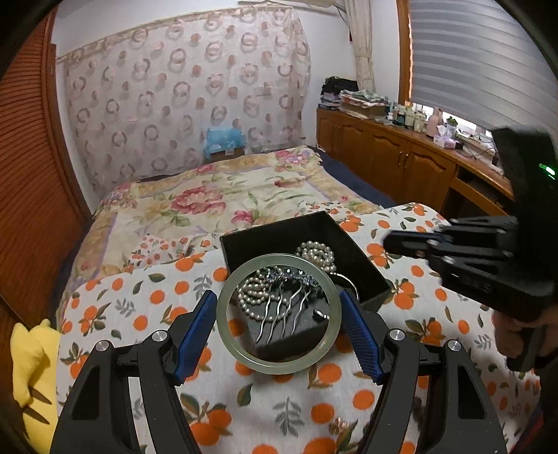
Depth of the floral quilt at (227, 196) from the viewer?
980 mm.

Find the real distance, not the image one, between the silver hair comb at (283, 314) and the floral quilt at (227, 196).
853 mm.

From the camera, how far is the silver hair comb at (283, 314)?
212 mm.

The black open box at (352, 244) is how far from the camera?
214 mm.

